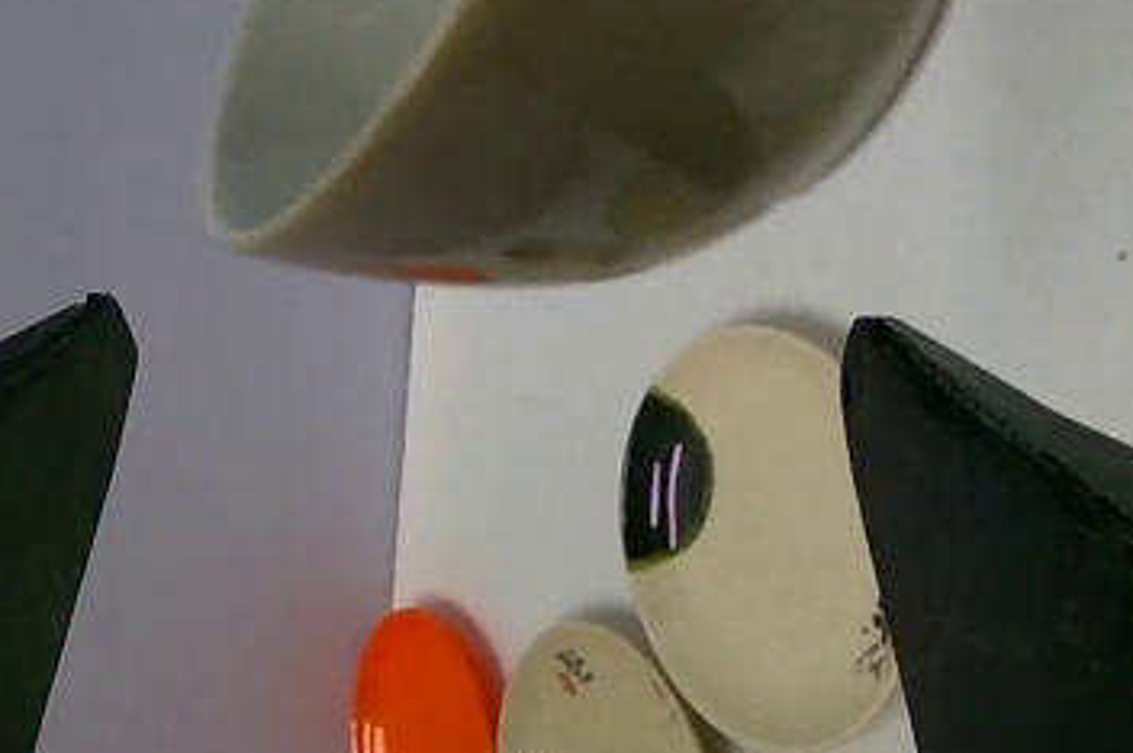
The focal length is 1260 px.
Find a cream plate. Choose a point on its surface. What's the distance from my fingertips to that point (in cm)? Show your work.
Where the fingertips would meet: at (482, 341), depth ≈ 14.9 cm
Cream plate: at (748, 561), depth ≈ 48.2 cm
Forward = object depth − fingertip depth = 48.2 − 14.9 = 33.3 cm
Right of the fingertips ≈ 8.8 cm
Down from the fingertips ≈ 12.4 cm
Distance = √(forward² + right² + down²) = √(33.3² + 8.8² + 12.4²) = 36.6 cm
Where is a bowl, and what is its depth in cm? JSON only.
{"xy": [561, 78], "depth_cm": 11.0}
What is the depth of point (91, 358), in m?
0.138
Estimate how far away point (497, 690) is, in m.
0.617
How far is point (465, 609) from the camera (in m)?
0.648
